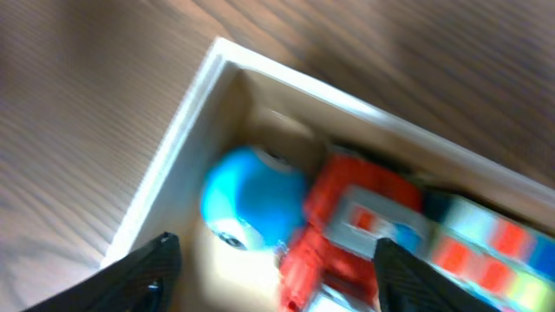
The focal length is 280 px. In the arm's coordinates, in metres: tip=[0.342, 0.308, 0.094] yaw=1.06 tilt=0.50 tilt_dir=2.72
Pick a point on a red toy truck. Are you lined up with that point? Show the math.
Red toy truck: pixel (362, 206)
Going straight down, the gripper lands at: (279, 230)
Offset right in the image ≈ 0.038 m
Offset up in the image ≈ 0.014 m
Image right, in the arm's axes = (cos(yaw), sin(yaw)) = (cos(1.06), sin(1.06)) = (0.489, 0.872)
Image up, in the arm's axes = (-sin(yaw), cos(yaw)) = (-0.872, 0.489)
Move = offset right * image right + offset up * image up = 0.038 * (0.489, 0.872) + 0.014 * (-0.872, 0.489) = (0.006, 0.040) m
Goal = tip + move = (0.342, 0.308) + (0.006, 0.040) = (0.348, 0.348) m
Distance to move = sqrt(0.006^2 + 0.040^2) = 0.040 m
Lined up (within 0.02 m)? 0.040 >= 0.02, so no
